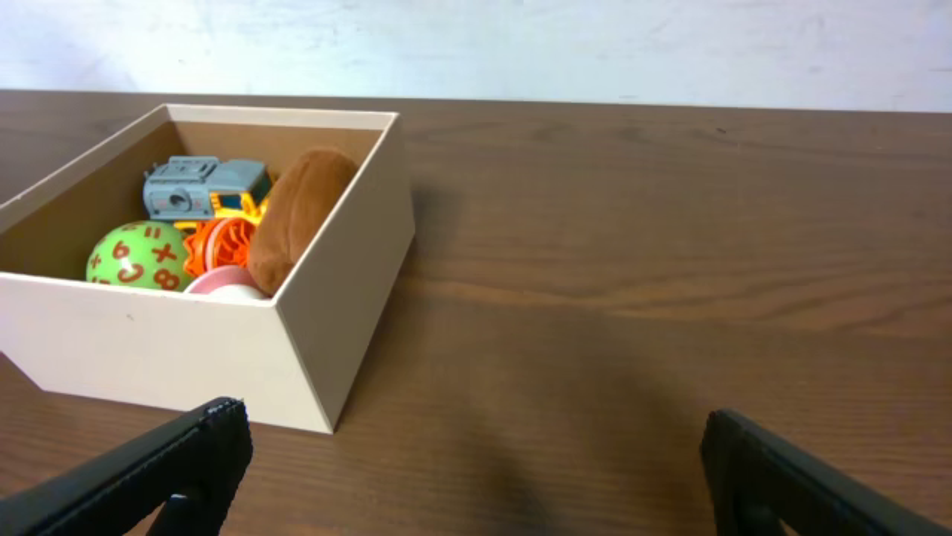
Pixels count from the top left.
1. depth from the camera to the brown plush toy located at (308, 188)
29.1 cm.
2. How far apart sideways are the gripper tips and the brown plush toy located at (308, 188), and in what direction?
10.0 cm to the left.
